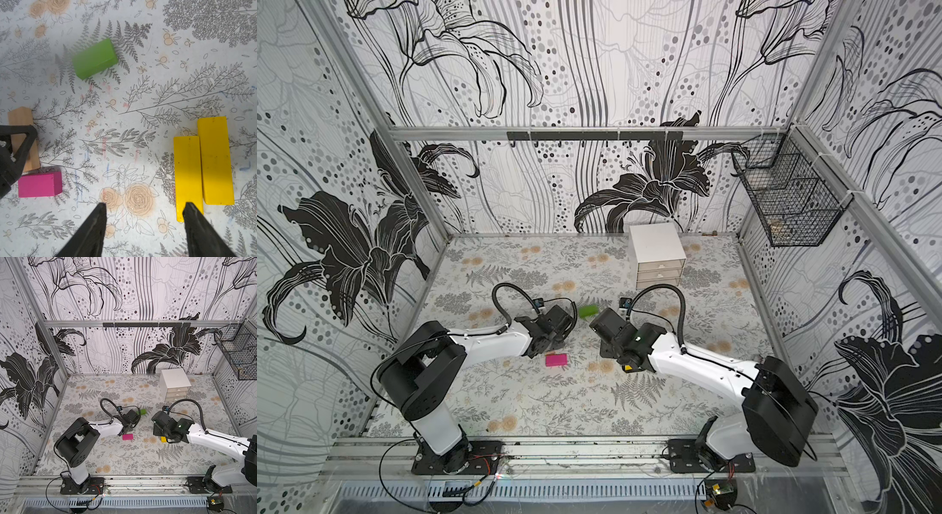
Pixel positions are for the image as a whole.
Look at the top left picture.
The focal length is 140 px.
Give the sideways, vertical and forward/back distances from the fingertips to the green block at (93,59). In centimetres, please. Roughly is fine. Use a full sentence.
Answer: The three-part move needed to put the fingertips on the green block at (93,59) is 7 cm to the left, 8 cm up and 15 cm forward.
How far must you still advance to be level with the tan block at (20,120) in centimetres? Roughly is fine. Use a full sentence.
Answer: Along where the gripper points, the separation between its tips and the tan block at (20,120) is 14 cm.
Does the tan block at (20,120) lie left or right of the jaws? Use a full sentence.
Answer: To center on the tan block at (20,120), the arm must translate left.
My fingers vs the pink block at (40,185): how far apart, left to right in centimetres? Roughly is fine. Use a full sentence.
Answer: For the fingers to line up with the pink block at (40,185), the hand should shift 15 cm to the left.
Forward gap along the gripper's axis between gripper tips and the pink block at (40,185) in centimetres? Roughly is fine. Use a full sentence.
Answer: Only counting the approach direction, the pink block at (40,185) is forward of the fingertip plane by 8 cm.
